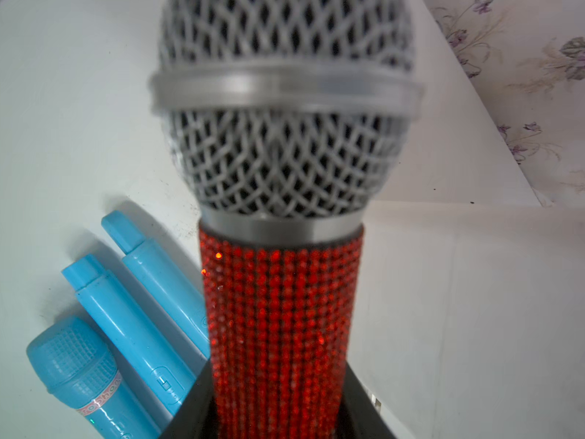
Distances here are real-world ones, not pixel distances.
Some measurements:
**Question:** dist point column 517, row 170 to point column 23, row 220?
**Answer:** about 70.6 centimetres

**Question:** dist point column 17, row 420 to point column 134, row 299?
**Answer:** about 13.0 centimetres

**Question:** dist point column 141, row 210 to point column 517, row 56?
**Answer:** about 53.9 centimetres

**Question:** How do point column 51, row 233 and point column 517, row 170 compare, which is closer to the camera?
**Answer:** point column 51, row 233

